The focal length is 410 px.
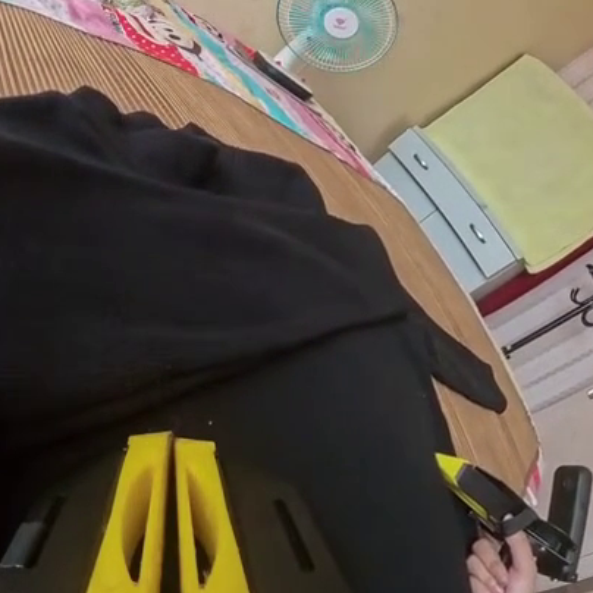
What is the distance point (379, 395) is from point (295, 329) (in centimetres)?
13.0

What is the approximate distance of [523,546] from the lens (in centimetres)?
42.1

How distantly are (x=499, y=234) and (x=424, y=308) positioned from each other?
72.48 inches

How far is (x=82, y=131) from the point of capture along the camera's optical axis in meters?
0.309

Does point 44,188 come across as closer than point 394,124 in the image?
Yes

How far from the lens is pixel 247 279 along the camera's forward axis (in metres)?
0.341

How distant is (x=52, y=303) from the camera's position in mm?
174

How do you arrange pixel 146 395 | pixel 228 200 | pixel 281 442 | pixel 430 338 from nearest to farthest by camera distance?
pixel 146 395 < pixel 281 442 < pixel 228 200 < pixel 430 338

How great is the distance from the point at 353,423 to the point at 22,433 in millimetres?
275

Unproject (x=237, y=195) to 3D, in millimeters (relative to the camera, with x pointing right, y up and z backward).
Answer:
(-58, 107, -444)

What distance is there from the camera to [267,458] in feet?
0.793

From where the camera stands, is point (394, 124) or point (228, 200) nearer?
point (228, 200)

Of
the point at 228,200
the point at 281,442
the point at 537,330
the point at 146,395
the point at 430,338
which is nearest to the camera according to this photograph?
the point at 146,395

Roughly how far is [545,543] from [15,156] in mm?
648

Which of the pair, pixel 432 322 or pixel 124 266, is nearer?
pixel 124 266

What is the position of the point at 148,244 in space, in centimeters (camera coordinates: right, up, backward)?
(-9.6, 3.9, -27.3)

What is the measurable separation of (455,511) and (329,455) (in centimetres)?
25.5

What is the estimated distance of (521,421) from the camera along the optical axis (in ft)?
3.518

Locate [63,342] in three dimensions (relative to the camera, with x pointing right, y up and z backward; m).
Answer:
(-0.101, -0.016, -0.163)

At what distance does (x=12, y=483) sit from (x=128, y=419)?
0.067 metres

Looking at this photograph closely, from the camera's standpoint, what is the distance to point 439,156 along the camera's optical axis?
265.3 centimetres

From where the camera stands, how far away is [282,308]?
0.353 m

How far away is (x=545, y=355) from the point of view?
2.683 meters
